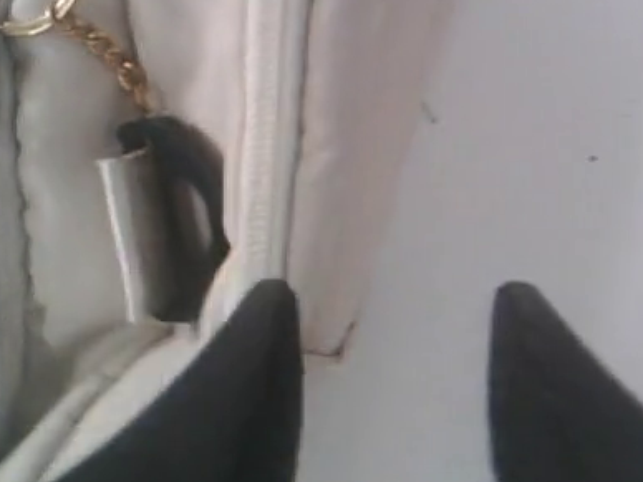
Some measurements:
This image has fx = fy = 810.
From the look of it, point x=391, y=250 is 36.8cm from the camera.
From the look of it, point x=386, y=355 is 36.4cm from the camera.
From the look of it, point x=388, y=401 is 36.2cm from the camera.
From the look of it, point x=309, y=439 is 36.0cm from the camera.
From the look of it, point x=610, y=252 is 36.9cm from the camera.
From the look of it, point x=368, y=391 is 36.2cm from the camera.
Seen from the camera, point x=506, y=38 lies at a depth of 37.9cm.
The vector from point x=368, y=391 to point x=610, y=252 has a length of 12.7cm.
